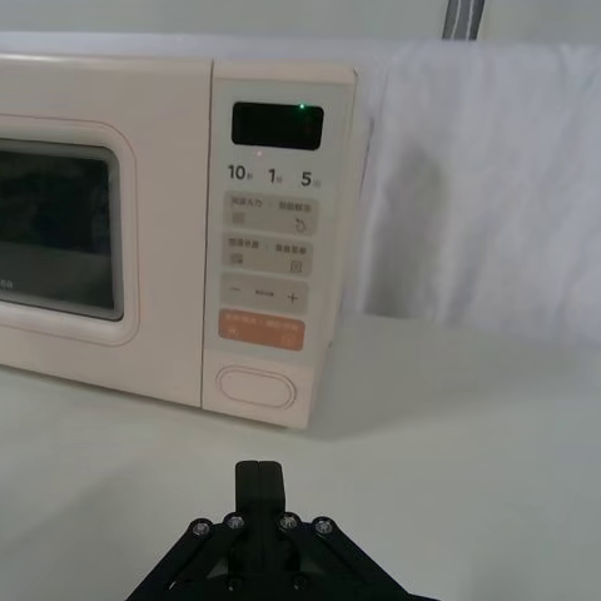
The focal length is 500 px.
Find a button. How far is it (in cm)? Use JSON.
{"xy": [247, 385], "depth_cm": 35.5}
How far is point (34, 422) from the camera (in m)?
0.367
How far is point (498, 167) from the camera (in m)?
0.565
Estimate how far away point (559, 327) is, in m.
0.610
